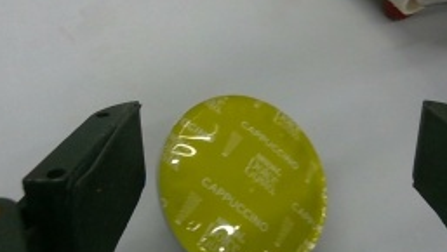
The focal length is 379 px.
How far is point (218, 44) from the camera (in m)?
0.183
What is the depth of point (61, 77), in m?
0.166
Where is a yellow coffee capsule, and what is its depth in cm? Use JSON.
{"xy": [244, 188], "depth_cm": 11.2}
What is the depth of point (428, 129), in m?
0.091
